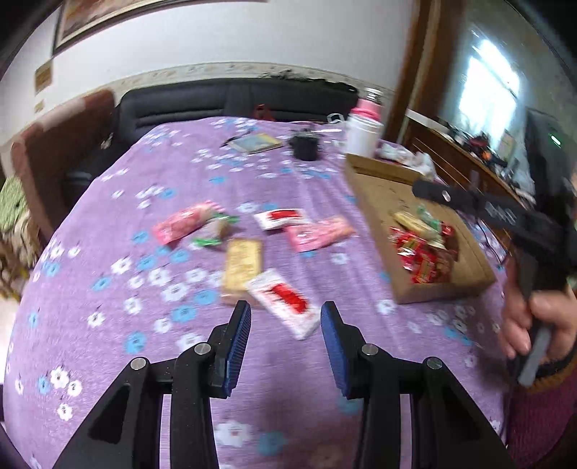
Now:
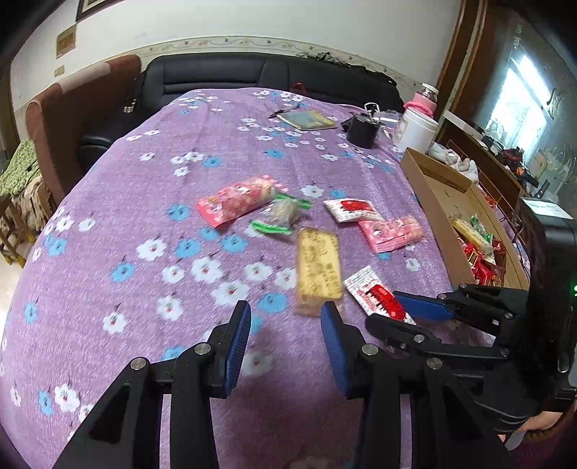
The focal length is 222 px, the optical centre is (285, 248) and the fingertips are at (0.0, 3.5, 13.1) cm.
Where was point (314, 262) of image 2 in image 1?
[238, 264]
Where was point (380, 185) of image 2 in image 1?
[313, 193]
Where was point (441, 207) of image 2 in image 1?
[370, 203]
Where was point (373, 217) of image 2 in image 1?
[299, 222]
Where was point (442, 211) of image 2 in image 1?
[371, 207]
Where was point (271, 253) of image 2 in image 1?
[207, 261]
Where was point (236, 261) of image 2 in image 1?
[181, 269]
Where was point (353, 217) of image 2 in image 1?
[278, 224]
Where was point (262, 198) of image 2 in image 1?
[202, 219]
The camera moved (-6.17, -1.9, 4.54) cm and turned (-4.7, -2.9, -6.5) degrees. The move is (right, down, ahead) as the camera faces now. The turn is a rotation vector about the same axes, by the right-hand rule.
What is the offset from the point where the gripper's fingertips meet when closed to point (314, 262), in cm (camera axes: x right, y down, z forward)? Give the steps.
Same point in image 1: (238, 264)
Lens distortion: small
Corrected for the turn = (238, 264) rotated by (4.7, 2.9, 6.5) degrees = (249, 241)
Disparity in x = 249 - 314 = -65 px
Pixels from centre = 249 - 285 = -36 px
Depth = (focal length * move right - pixels from centre * move ahead) / disparity = (222 * (-6.17) - (-36) * 4.54) / (-65) = (-1369.74 - (-163.44)) / (-65) = -1206.3 / (-65) = 18.6 cm
Right of the camera = (x - centre x) * depth / focal length = (314 - 285) * 18.6 / 222 = 2.4 cm
Down from the camera = (y - centre y) * depth / focal length = (262 - 248) * 18.6 / 222 = 1.2 cm
Offset = (right, down, depth) - fingertips = (2.4, 1.2, 18.6) - (0.0, 3.5, 13.1) = (2.4, -2.3, 5.5) cm
If I closed now, would that point be between the fingertips? no
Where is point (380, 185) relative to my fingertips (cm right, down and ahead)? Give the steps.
Same point in image 1: (313, 193)
Lens distortion: too large to triangulate
Depth by eye: about 28.8 cm
Right of the camera: about 13.6 cm
Down from the camera: about -9.1 cm
Offset = (right, down, depth) - fingertips = (13.6, -9.1, 28.8) - (0.0, 3.5, 13.1) = (13.6, -12.6, 15.7) cm
If I closed now, would that point be between the fingertips? no
